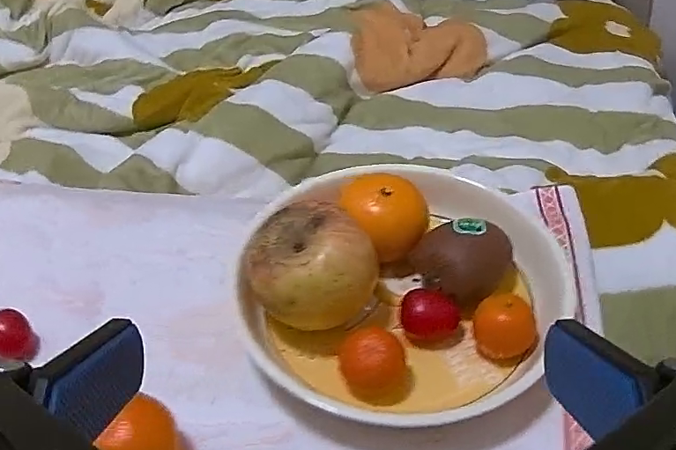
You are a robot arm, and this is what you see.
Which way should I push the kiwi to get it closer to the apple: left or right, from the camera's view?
Left.
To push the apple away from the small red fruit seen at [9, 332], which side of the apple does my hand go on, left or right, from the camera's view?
Left.
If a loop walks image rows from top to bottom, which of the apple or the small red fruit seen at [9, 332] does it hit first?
The apple.
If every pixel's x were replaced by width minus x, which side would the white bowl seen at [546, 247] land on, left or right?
Left.
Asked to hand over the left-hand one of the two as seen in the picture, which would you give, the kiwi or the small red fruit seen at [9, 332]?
The small red fruit.
